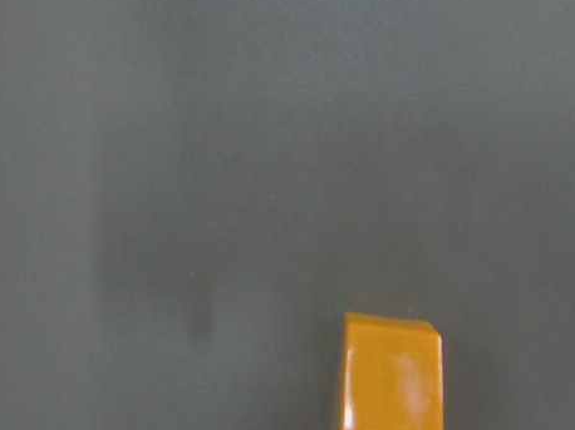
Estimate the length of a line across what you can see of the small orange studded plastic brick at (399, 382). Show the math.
Physical size ≈ 3.1 cm
Opposite edges: (343, 382), (441, 382)
Size in pixels = 441 - 343 = 98 px
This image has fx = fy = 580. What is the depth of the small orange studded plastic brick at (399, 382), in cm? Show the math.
Distance from the camera = focal length · physical size / size in pixels = 580 · 3.1 / 98 = 18.3 cm
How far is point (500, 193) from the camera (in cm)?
21.5
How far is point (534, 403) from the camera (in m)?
0.208
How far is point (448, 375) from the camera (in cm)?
21.0
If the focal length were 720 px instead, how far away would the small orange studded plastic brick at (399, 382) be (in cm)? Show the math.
Distance from the camera = focal length · physical size / size in pixels = 720 · 3.1 / 98 = 22.8 cm
